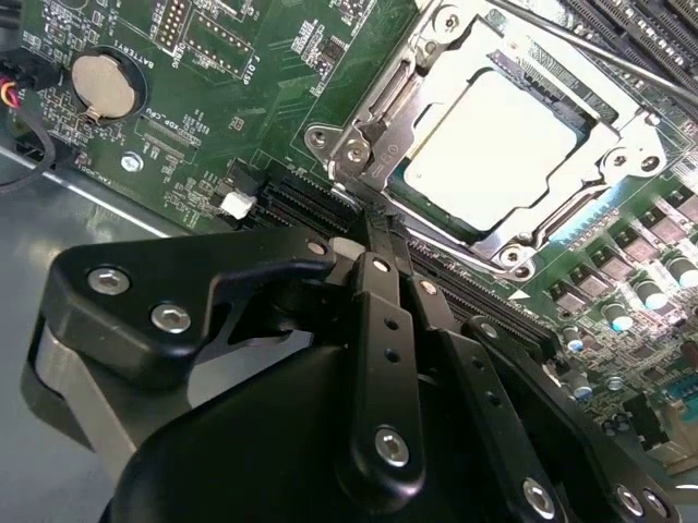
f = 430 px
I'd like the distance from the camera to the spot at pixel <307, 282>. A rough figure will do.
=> Seen from the camera, the spot at pixel <307, 282> lies at a depth of 11 cm.
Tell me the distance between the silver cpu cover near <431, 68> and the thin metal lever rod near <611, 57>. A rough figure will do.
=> The thin metal lever rod near <611, 57> lies at a distance from the silver cpu cover near <431, 68> of about 5 cm.
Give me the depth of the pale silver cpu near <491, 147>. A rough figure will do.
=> In this image, the depth of the pale silver cpu near <491, 147> is roughly 13 cm.
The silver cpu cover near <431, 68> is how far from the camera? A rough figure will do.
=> Measured from the camera, the silver cpu cover near <431, 68> is 13 cm away.
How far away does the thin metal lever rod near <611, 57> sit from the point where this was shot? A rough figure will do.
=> Relative to the camera, the thin metal lever rod near <611, 57> sits at a depth of 12 cm.
